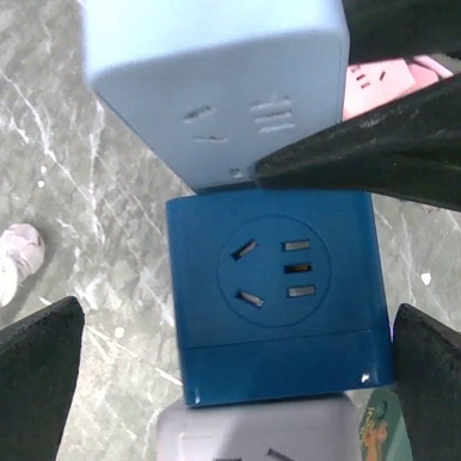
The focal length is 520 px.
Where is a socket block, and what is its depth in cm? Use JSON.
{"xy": [280, 300], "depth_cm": 14.0}
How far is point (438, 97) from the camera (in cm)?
9.7
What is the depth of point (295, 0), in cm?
7.5
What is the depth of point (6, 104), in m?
0.370
